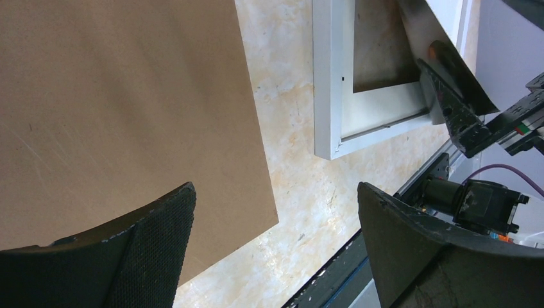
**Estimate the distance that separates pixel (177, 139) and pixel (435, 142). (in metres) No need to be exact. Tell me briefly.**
0.51 metres

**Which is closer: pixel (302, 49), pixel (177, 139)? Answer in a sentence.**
It's pixel (177, 139).

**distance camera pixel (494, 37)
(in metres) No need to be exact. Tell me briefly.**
Maybe 0.59 metres.

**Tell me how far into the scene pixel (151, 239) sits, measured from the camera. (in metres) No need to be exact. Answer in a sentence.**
It's roughly 0.10 metres from the lens.

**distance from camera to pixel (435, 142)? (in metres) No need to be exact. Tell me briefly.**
Around 0.55 metres.

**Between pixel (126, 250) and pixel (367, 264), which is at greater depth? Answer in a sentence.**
I think pixel (367, 264).

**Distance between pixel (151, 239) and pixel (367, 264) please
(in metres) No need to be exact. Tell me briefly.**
About 0.45 metres apart.

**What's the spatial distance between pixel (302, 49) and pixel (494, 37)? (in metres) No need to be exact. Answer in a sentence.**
I'd say 0.56 metres.

